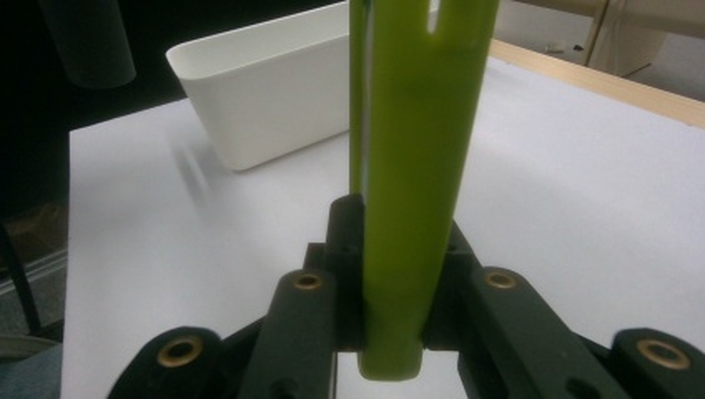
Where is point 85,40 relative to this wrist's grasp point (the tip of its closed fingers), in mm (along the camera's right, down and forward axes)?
(-106, -64, 18)

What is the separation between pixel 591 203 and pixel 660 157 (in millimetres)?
90

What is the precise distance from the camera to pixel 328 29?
0.390 metres

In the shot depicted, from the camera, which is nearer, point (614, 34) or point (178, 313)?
point (178, 313)

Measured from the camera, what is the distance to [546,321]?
6.1 cm

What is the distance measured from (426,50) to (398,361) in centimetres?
6.7

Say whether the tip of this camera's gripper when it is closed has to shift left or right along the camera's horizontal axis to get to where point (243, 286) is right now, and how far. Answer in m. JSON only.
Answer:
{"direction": "left", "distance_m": 0.080}

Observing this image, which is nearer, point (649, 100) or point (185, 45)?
point (185, 45)

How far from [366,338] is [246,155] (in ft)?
0.867

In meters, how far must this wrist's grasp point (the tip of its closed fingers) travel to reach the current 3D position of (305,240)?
0.158

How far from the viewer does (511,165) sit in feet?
0.990

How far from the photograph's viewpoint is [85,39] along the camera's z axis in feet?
0.427

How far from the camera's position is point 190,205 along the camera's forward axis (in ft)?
0.997

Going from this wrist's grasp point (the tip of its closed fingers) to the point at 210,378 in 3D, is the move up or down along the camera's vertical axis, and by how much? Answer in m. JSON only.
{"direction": "down", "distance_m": 0.021}

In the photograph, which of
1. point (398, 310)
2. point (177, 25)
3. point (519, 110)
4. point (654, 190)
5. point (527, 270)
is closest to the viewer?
point (398, 310)

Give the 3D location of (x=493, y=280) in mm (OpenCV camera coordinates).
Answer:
(29, 17, 74)

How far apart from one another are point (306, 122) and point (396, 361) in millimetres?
272

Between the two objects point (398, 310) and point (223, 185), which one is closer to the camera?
point (398, 310)

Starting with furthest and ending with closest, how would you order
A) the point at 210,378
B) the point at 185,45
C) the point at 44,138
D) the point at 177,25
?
the point at 44,138, the point at 177,25, the point at 185,45, the point at 210,378

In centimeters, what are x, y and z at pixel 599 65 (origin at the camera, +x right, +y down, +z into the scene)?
(110.6, -59.8, 160.3)

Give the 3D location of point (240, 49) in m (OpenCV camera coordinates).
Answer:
(-0.110, -0.148, 0.354)

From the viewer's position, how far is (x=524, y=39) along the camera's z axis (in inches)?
88.32

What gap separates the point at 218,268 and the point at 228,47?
0.721 feet

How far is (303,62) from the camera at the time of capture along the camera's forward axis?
0.293m

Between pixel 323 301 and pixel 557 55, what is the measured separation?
2.399 meters

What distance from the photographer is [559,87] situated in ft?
1.288

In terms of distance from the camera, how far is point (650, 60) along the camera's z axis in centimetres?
182.8
